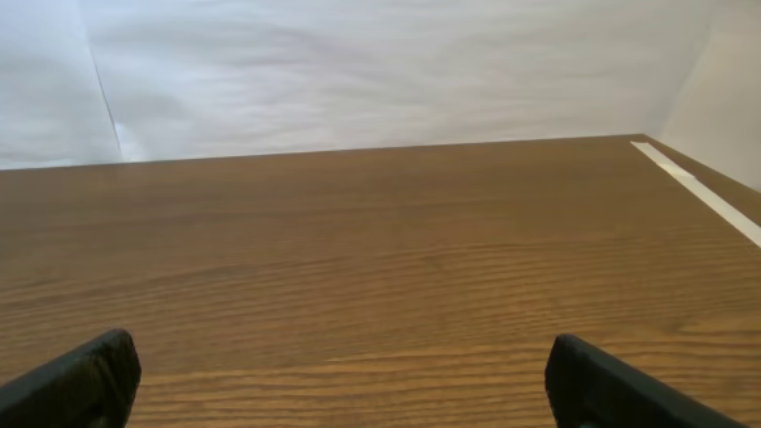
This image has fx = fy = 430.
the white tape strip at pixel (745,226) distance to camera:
44.9 centimetres
